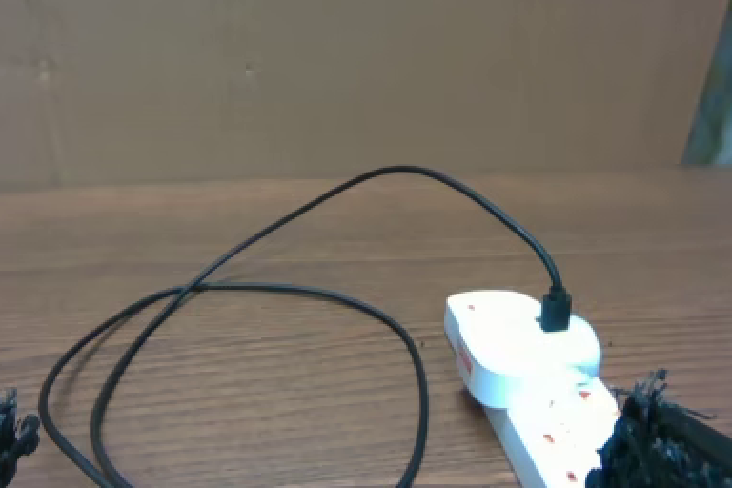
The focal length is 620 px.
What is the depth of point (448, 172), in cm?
65.7
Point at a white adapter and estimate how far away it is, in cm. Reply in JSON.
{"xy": [527, 366], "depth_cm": 30.6}
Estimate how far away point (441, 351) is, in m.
0.395
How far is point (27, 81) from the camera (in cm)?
57.7
